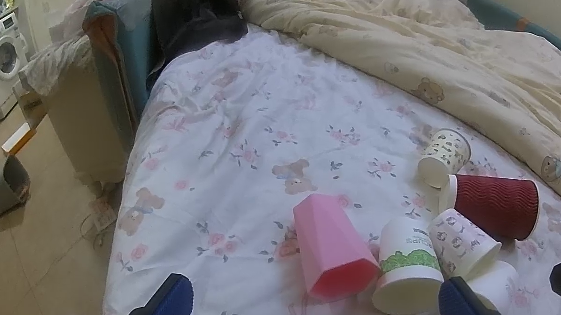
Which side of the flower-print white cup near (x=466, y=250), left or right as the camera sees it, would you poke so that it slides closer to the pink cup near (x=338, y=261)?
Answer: right
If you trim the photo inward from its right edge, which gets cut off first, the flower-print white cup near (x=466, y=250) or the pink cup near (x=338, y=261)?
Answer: the flower-print white cup
